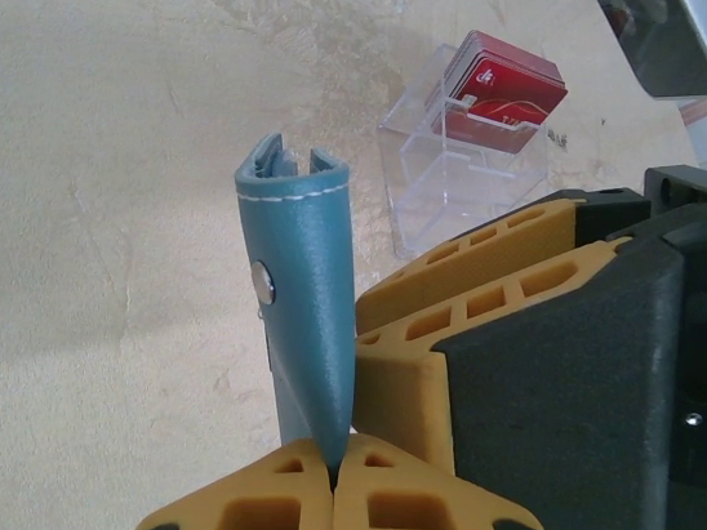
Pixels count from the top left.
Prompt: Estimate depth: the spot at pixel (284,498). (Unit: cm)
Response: approximately 7.1 centimetres

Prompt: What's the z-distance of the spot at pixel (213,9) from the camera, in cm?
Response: approximately 29.6 centimetres

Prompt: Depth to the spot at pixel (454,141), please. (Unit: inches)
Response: approximately 14.0 inches

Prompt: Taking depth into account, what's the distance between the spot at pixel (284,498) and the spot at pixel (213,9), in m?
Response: approximately 0.301 metres

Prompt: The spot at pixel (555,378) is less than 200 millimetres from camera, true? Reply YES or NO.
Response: YES

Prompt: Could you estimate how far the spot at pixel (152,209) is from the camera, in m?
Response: approximately 0.244 metres

